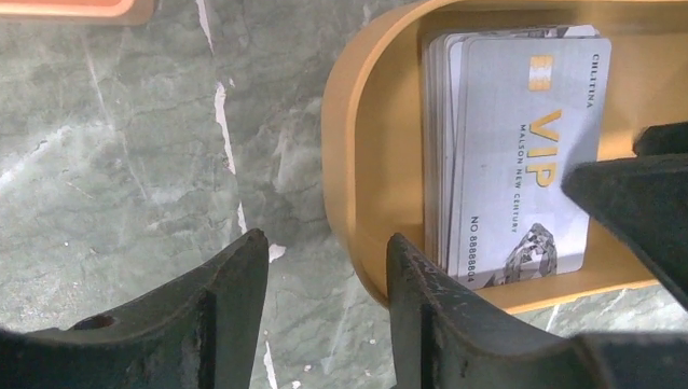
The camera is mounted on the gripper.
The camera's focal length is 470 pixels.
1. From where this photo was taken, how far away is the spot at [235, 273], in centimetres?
10.6 cm
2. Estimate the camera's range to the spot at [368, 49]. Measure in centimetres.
12.5 cm
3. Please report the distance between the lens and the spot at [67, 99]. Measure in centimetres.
14.1 cm
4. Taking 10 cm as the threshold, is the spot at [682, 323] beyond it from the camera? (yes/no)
yes
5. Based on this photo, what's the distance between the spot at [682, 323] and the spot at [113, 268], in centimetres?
28.1 cm
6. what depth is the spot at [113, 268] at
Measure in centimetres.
15.9 cm
